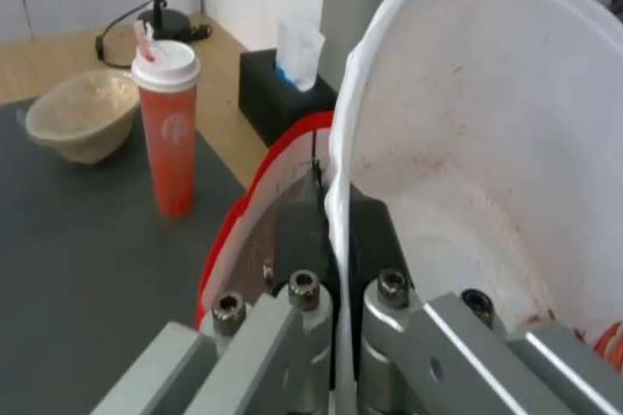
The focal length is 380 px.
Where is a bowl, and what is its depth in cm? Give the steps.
Position in the image: (102, 98)
Opposite edges: (63, 82), (110, 153)
Size in the image = √((110 - 63)² + (153 - 82)²) = 85 px
Physical size ≈ 14.3 cm
Depth = focal length · physical size / size in the image = 380 · 14.3 / 85 = 63.9 cm
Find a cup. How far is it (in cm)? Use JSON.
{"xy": [166, 79], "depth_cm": 47.6}
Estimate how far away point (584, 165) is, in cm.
18.7
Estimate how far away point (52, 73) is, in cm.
83.4
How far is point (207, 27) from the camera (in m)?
1.051
